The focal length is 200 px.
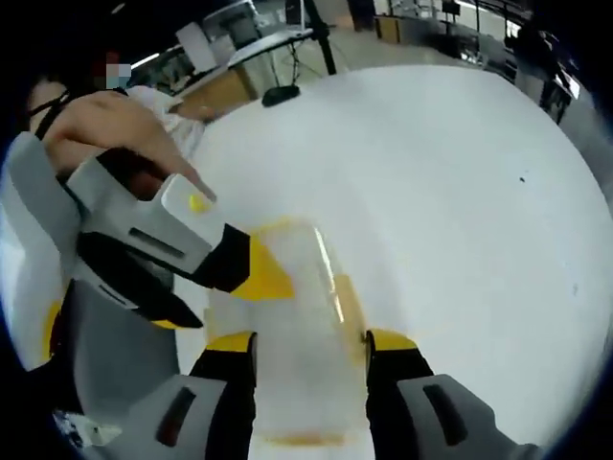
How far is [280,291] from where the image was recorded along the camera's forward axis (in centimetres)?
11.6

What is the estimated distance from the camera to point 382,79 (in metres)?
0.38

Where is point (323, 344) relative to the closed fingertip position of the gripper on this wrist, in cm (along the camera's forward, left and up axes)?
(5.1, -0.2, -5.1)

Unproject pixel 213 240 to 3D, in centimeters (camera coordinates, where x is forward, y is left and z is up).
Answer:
(7.0, 3.6, -0.1)

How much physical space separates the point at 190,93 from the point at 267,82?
26.78 inches

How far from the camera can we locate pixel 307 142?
0.31 metres

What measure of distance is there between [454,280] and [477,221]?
3.30 inches

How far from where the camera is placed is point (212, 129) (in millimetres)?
455

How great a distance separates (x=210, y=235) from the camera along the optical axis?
0.07 m

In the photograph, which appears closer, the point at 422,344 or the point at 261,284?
the point at 261,284

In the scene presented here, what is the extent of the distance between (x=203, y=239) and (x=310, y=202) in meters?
0.20

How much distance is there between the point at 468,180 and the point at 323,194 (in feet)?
0.68

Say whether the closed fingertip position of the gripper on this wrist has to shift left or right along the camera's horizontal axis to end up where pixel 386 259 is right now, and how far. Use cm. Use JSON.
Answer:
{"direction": "right", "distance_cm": 6.8}

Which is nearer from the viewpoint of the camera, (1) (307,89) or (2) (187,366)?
(2) (187,366)

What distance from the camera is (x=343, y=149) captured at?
0.28 m

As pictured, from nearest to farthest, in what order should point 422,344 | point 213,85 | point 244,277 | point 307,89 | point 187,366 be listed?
point 244,277
point 422,344
point 187,366
point 307,89
point 213,85

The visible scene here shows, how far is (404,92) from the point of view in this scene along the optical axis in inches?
13.02

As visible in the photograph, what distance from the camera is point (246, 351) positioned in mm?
79

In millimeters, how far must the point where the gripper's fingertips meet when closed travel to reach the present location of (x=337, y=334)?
68

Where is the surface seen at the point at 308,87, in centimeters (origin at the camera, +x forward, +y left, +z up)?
(42.4, 0.3, 38.5)

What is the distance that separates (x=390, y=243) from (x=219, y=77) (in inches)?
70.64

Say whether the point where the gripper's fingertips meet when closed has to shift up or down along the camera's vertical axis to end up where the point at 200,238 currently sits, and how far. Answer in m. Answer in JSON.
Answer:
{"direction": "up", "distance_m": 0.055}

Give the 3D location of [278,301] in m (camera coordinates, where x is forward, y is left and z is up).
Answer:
(0.210, 0.034, -0.070)

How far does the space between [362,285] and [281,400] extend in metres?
0.15

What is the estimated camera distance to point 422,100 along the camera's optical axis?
30.7 centimetres

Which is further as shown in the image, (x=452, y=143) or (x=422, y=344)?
(x=452, y=143)

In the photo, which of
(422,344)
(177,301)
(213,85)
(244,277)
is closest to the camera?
(244,277)
